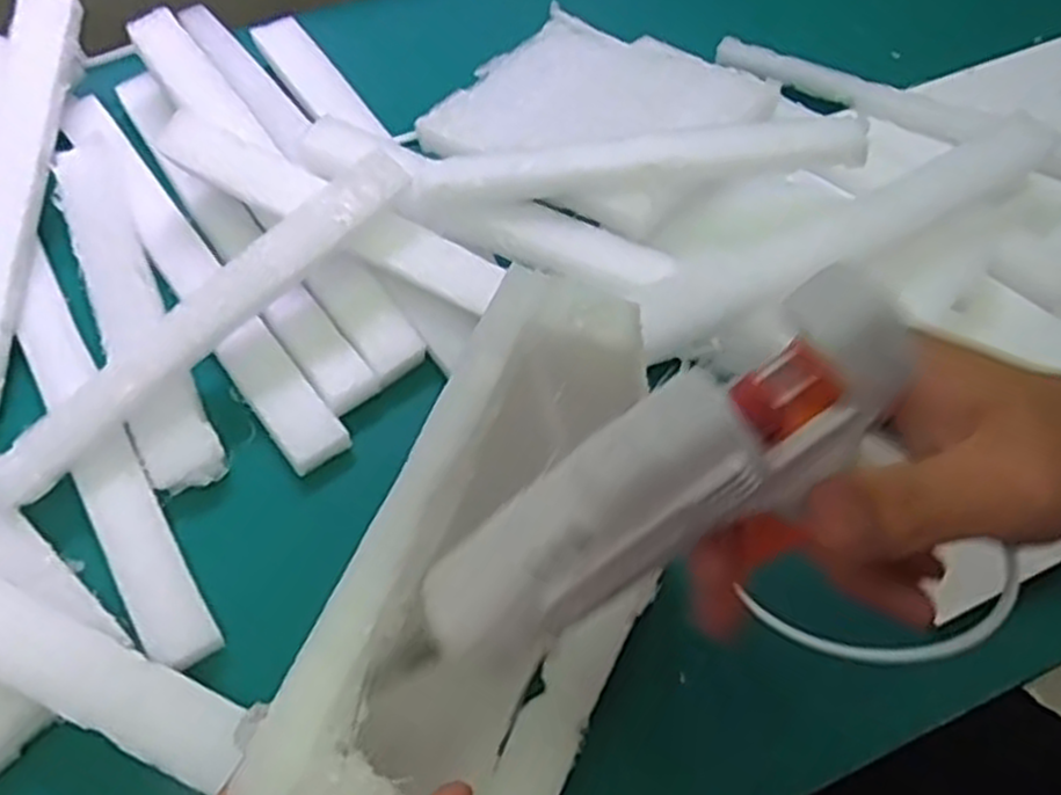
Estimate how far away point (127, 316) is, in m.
0.483
